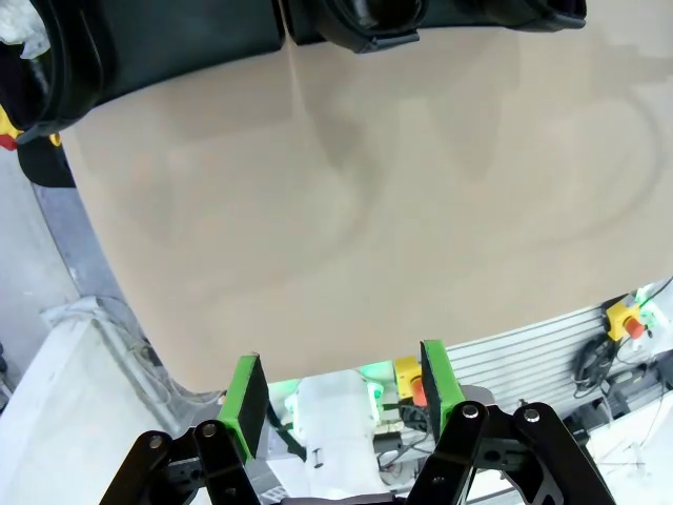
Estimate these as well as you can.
measured depth of the point at (333, 304) ... 0.442 m
camera-to-point at (86, 397) distance ... 1.263 m
the point at (624, 383) depth (from camera) ... 0.826 m
viewer distance to the point at (326, 33) ... 0.197 m
sensor-to-point at (512, 369) distance ... 0.767 m
the point at (624, 383) → the point at (229, 279) length ... 1.073 m
depth to the point at (487, 134) ... 0.356 m
the point at (229, 279) range from camera ... 0.411 m
